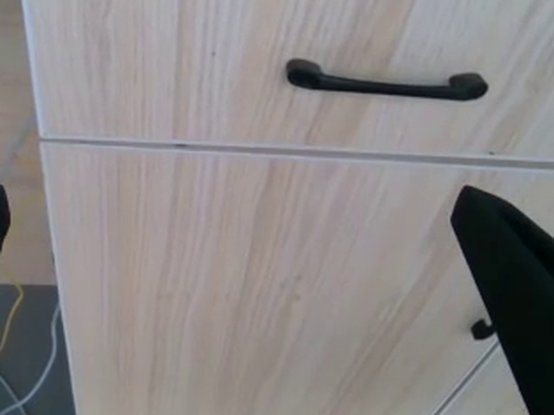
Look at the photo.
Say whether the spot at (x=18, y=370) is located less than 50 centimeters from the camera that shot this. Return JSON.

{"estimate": false}

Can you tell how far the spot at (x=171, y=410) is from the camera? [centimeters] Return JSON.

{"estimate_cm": 69}

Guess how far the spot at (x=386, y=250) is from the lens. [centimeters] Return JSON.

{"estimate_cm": 52}

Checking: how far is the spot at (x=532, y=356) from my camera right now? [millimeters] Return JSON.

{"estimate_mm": 107}

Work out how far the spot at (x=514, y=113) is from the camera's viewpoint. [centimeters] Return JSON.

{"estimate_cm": 43}

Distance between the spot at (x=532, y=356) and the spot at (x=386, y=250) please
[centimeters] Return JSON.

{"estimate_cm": 41}

